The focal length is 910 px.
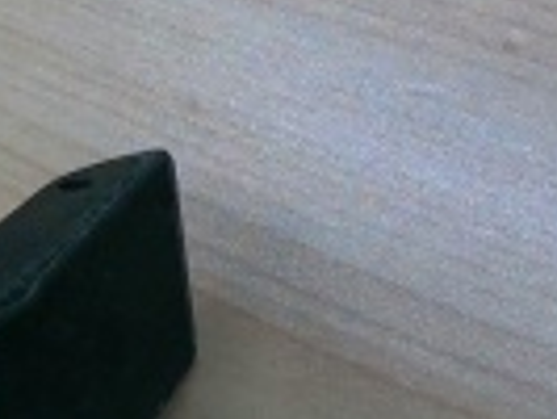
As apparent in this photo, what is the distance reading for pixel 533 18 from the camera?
11.5 cm

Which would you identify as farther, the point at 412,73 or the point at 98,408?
the point at 412,73

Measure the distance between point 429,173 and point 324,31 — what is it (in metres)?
0.025

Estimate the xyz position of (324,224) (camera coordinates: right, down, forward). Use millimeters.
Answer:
(6, 2, 109)

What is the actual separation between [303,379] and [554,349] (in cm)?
2.8

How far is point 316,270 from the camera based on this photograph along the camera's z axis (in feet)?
0.352

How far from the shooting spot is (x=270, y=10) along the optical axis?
4.86 inches

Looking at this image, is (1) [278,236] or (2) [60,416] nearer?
(2) [60,416]

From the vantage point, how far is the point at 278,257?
0.357 feet

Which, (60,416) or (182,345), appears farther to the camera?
(182,345)

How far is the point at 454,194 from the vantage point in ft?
0.353

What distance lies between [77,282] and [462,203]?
4.8 centimetres

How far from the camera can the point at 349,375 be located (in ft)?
0.333

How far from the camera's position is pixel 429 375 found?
3.92 inches

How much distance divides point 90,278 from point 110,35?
0.186ft

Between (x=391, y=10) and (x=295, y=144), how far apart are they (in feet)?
0.075

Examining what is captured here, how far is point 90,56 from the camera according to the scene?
12.6 centimetres

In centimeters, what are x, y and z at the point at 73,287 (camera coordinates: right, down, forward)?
(-1.5, 0.6, 7.6)

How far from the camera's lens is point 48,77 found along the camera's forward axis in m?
0.126

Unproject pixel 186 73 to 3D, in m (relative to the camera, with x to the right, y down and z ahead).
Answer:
(-0.011, -0.018, 0.122)

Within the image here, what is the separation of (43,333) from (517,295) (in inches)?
2.06
